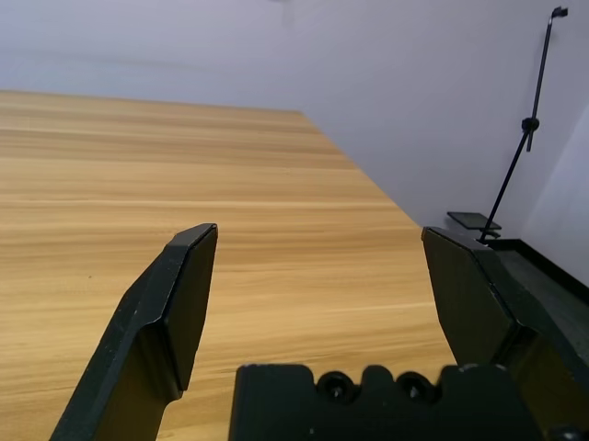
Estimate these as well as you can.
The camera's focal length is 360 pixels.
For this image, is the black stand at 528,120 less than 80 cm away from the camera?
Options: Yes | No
No
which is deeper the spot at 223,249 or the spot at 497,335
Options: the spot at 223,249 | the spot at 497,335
the spot at 223,249
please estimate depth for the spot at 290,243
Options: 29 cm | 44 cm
44 cm
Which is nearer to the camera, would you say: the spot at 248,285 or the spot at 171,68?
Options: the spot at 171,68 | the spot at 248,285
the spot at 248,285
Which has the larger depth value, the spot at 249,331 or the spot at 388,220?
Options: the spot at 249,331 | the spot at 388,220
the spot at 388,220
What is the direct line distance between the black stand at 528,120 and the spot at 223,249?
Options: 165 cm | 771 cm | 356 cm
165 cm
